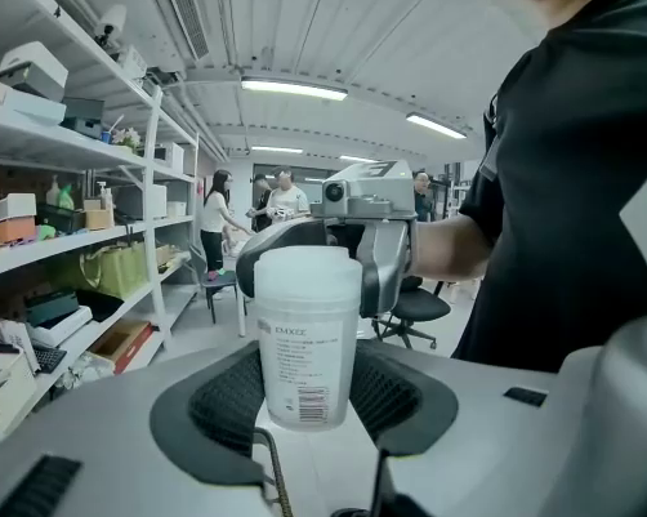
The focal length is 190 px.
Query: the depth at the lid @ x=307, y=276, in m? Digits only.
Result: 0.08
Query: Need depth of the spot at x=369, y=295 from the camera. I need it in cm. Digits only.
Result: 9
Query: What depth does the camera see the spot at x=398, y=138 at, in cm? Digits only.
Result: 372
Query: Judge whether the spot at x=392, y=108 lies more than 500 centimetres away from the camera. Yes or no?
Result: No.
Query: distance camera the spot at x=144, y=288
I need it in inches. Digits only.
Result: 37
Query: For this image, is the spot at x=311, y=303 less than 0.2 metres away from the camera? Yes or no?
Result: Yes.
